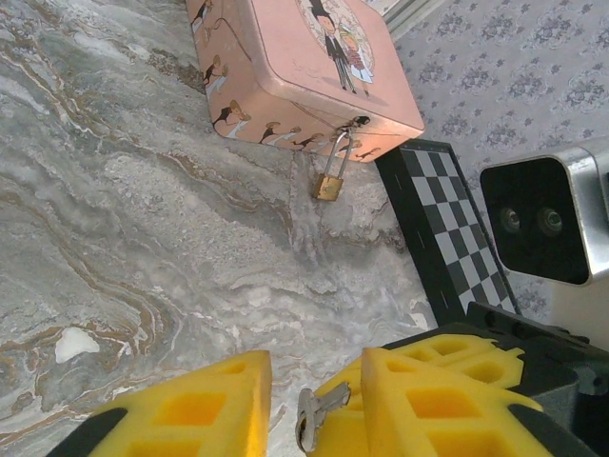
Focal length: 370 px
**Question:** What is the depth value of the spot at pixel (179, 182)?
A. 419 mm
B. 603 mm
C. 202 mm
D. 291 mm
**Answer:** D

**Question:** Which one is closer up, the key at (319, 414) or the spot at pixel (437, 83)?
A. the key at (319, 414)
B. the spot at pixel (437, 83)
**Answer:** A

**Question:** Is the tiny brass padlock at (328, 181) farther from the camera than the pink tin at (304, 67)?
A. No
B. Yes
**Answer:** B

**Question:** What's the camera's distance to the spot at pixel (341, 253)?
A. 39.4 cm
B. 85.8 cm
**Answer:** A

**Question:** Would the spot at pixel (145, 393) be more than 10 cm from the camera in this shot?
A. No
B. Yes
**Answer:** A

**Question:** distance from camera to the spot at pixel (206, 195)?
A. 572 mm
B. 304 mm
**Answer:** B

